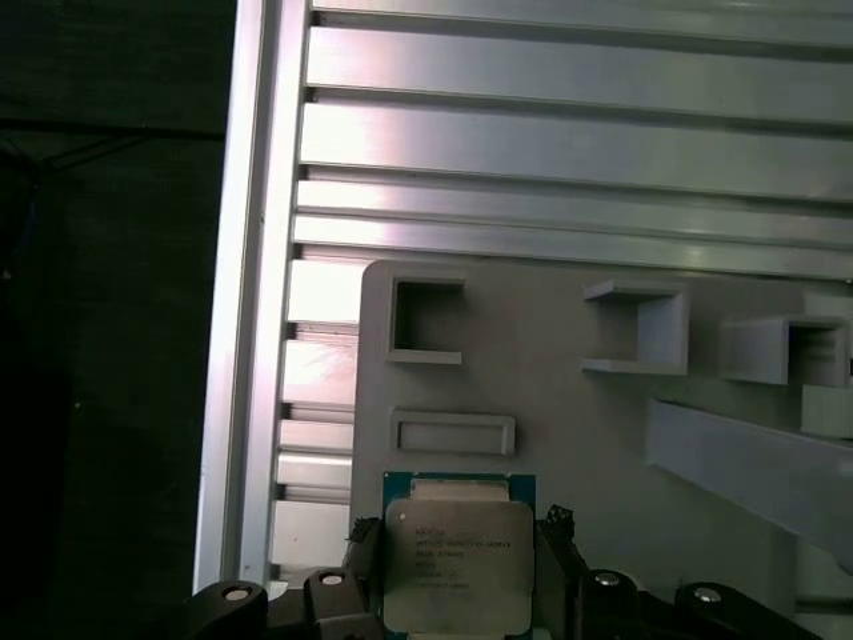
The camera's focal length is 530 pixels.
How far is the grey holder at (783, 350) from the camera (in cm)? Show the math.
Real size ≈ 2.8 cm
Edge pixels: (785, 316), (785, 384)
Size in the image = 384 − 316 = 68 px
Depth = focal length × real size / size in the image = 530 × 2.8 / 68 = 21.8 cm
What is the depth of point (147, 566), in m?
1.085
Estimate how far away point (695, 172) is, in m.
0.265
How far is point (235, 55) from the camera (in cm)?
26.5
